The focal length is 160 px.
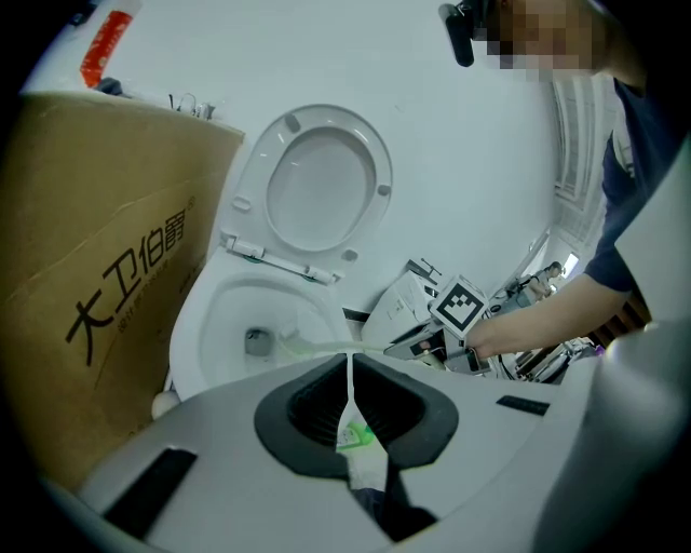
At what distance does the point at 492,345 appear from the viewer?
19.5 centimetres

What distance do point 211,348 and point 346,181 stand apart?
1.544ft

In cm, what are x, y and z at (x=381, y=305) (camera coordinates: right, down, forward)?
(21.0, 17.6, 95.3)

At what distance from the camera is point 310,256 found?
43.0 centimetres

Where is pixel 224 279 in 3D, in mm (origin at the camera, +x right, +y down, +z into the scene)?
(-257, 7, 295)

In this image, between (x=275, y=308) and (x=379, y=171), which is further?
(x=275, y=308)

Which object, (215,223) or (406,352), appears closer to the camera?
(406,352)

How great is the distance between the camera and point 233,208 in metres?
0.29

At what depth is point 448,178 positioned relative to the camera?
26.05 inches

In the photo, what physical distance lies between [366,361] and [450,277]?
1.32 meters

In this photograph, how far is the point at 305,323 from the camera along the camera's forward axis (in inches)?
18.08

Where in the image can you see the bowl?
(208,325)

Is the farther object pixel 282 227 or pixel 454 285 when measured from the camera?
pixel 282 227

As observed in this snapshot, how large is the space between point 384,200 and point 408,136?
0.39 meters

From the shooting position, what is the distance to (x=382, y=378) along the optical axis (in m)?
0.07

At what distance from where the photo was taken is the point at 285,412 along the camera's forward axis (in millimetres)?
46

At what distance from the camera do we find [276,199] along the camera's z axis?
1.094 feet

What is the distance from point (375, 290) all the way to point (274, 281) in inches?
26.88
